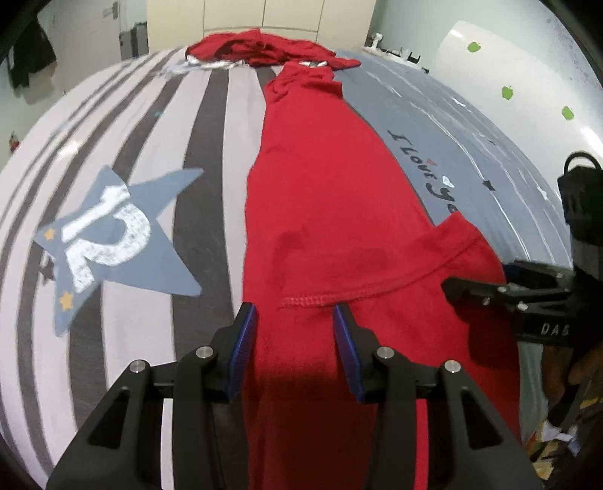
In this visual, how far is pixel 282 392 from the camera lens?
0.093 meters

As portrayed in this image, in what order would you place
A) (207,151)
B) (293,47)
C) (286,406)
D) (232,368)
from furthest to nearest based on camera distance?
(293,47) > (207,151) > (286,406) > (232,368)

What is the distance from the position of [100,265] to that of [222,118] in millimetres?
230

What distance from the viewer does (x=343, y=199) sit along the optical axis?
163 mm

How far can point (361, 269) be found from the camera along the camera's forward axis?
5.02 inches

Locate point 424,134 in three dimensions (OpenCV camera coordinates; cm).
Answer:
(22.9, -19.8, 33.0)

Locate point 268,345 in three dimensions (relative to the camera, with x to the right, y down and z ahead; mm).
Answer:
(-13, 49, 107)

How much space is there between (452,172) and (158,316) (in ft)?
1.274

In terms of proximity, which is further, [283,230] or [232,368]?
[283,230]

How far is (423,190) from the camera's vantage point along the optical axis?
23.2 cm

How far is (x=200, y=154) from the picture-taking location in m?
0.218

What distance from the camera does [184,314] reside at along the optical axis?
0.436ft

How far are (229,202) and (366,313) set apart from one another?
0.450 feet

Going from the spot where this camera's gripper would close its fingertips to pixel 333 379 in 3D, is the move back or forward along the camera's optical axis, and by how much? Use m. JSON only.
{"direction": "back", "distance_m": 0.034}

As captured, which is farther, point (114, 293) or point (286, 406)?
point (114, 293)

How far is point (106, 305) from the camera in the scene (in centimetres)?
12.4

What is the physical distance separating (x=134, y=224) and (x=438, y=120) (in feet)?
1.954

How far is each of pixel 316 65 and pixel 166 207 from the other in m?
0.550

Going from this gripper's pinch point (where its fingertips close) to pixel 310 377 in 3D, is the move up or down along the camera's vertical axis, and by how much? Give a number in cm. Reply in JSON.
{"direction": "down", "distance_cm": 2.7}

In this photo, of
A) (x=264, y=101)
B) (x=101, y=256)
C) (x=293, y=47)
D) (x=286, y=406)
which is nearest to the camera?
(x=286, y=406)

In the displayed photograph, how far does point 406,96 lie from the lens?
0.468 meters

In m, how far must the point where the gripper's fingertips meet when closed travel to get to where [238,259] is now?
0.055

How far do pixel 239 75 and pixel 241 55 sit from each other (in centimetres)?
10.1

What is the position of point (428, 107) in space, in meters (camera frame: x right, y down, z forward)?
(0.355, -0.367, 0.459)

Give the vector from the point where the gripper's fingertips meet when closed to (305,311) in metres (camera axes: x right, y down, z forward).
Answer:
(0.005, -0.002, -0.016)

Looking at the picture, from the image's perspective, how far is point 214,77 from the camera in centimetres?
37.0

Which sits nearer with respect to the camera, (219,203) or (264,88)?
(219,203)
